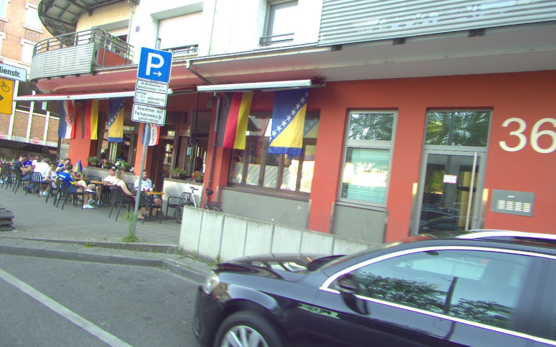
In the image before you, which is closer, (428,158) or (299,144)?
(428,158)

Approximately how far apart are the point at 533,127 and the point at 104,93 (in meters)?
11.3

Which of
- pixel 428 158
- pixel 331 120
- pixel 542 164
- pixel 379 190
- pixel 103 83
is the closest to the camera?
pixel 542 164

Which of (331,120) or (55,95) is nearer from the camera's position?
(331,120)

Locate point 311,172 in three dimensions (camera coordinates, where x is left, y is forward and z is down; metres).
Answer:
(-0.87, 7.90, -0.03)

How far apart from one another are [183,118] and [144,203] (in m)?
3.40

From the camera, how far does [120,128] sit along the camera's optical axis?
1054 cm

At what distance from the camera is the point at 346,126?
697 centimetres

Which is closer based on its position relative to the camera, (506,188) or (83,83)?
(506,188)

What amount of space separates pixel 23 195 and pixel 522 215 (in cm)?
1385

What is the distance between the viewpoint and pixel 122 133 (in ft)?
34.6

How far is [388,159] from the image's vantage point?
653cm

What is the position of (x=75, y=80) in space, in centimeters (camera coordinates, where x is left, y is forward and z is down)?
(678, 1043, -300)

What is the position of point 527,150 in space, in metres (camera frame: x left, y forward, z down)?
(-4.26, 5.27, -0.37)

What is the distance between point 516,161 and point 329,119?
11.7ft

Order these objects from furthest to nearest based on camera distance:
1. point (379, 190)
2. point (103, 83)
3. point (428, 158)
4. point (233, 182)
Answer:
point (103, 83)
point (233, 182)
point (379, 190)
point (428, 158)

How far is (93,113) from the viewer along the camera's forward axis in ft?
37.0

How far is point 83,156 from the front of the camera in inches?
471

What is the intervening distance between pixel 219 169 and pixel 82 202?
13.4 ft

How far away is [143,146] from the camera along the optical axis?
10.3 metres

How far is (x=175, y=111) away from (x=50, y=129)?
95.7 feet

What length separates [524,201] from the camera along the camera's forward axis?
517cm

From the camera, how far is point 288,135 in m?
7.32
